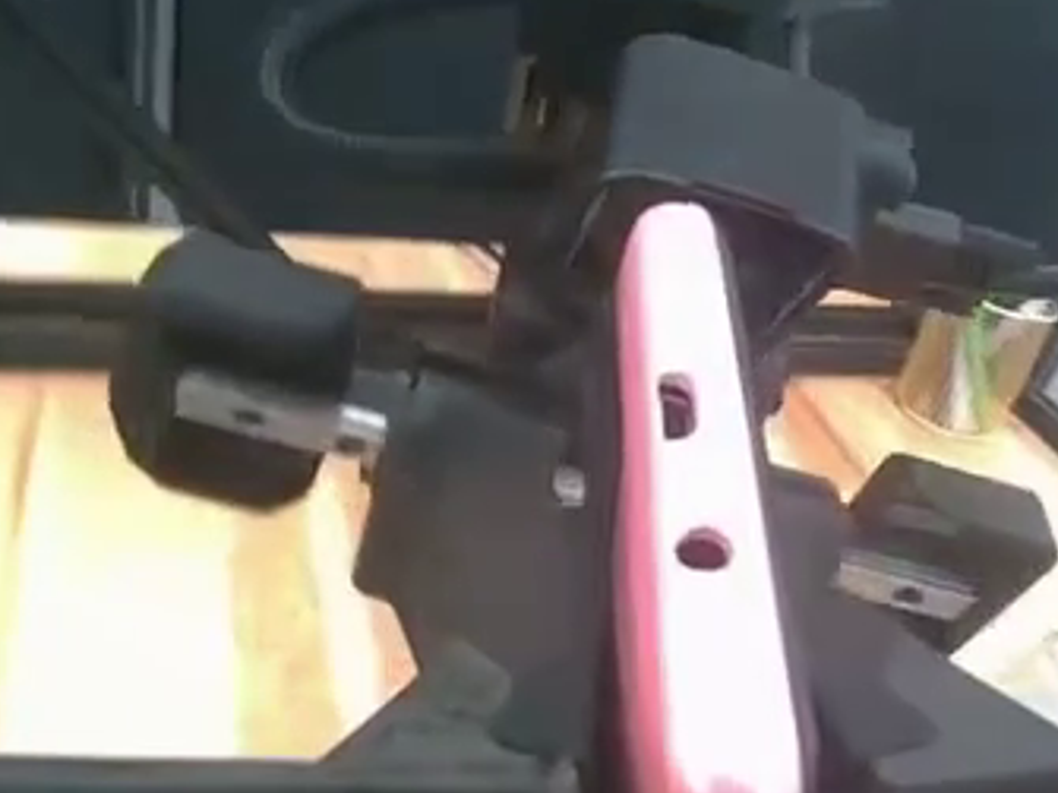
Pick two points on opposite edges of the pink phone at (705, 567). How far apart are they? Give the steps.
Physical size ≈ 1.1 cm
Endpoints: (616, 571), (768, 565)
Size in pixels = √((768 - 616)² + (571 - 565)²) = 152 px
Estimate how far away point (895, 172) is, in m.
0.179
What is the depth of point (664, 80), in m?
0.176
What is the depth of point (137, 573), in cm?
46.3
